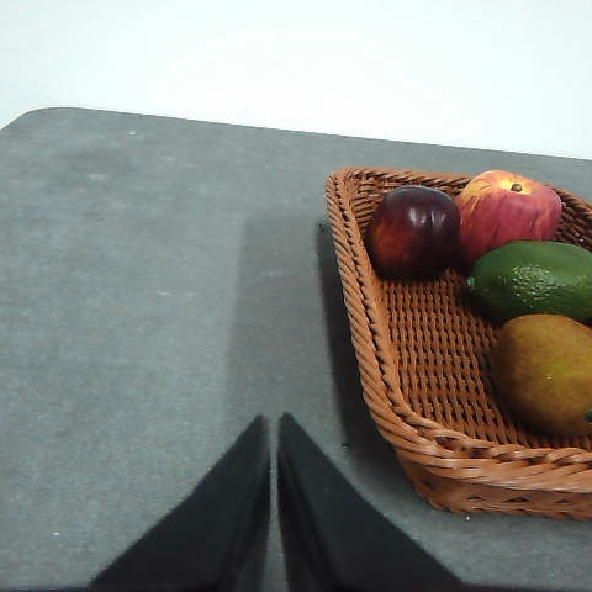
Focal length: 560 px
To move the dark purple fruit located at (411, 231) away from the middle of the image, do I slide it left or right? Answer: right
Which side of the dark purple fruit located at (411, 231) needs a block so the brown-orange fruit can't slide sideways into it, left or right, from the camera's view? Answer: right
Is the claim 'the brown-orange fruit is not on the right side of the photo' correct? Answer: no
Where would you grab the red fruit located at (507, 212), its right or left side, to pull it out toward the nearest side edge of the image? Answer: right
Pulling the red fruit located at (507, 212) to centre it in the picture: is the leading edge its right or left side? Answer: left
